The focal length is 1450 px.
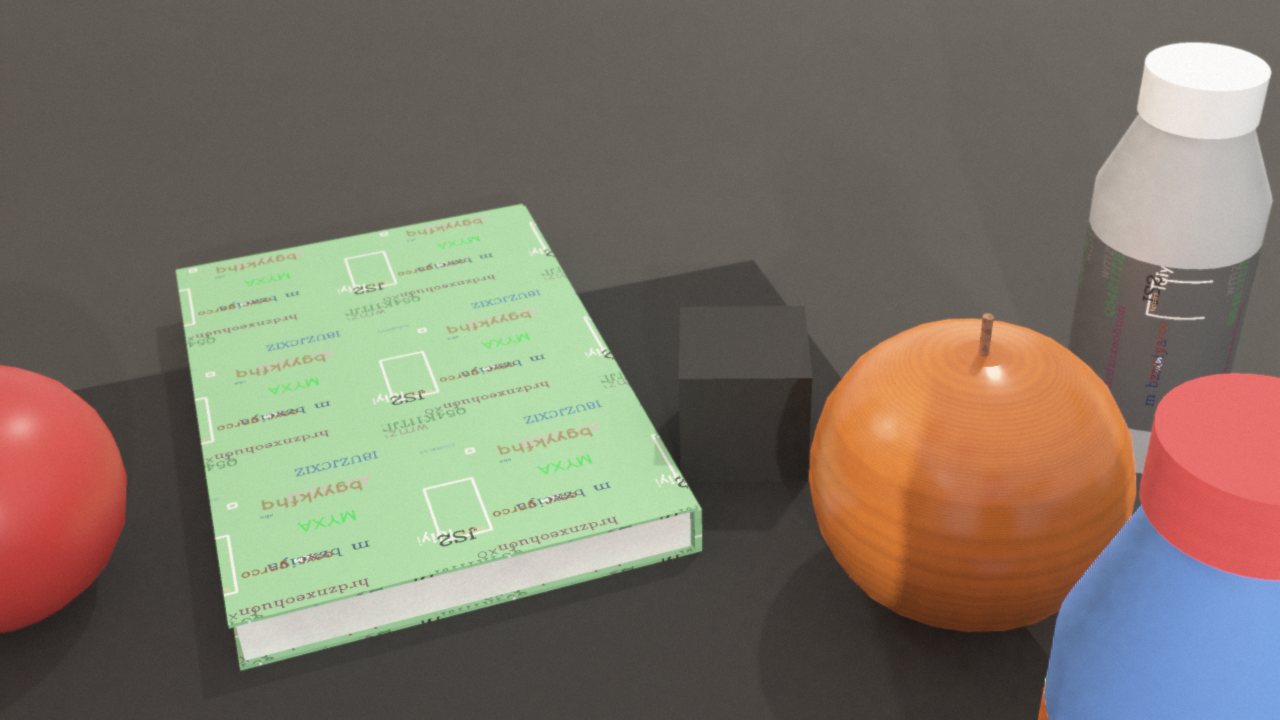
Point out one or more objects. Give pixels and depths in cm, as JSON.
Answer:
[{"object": "bottle", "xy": [1175, 231], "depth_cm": 37.1}]

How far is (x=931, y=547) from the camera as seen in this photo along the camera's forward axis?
32.5cm

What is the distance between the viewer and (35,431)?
0.349 m

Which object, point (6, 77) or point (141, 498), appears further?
point (6, 77)

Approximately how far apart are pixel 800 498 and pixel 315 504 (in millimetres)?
133

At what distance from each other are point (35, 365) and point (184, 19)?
1.008ft

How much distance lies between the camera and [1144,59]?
2.135ft

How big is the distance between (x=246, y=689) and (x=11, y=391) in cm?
9.3

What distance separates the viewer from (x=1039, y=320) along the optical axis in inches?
18.93

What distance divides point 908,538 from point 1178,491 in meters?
0.132

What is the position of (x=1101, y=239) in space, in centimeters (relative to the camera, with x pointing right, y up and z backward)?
(12.4, 3.2, -38.9)

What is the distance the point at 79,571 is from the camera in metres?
0.359

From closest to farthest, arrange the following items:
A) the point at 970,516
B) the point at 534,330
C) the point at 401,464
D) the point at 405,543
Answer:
the point at 970,516 < the point at 405,543 < the point at 401,464 < the point at 534,330

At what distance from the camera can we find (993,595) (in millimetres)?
328

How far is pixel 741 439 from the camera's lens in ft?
1.330

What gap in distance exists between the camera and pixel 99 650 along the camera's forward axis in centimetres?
36.8

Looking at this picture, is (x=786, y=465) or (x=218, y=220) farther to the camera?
(x=218, y=220)

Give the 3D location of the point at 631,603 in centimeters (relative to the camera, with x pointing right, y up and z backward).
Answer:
(-0.2, -6.3, -37.5)
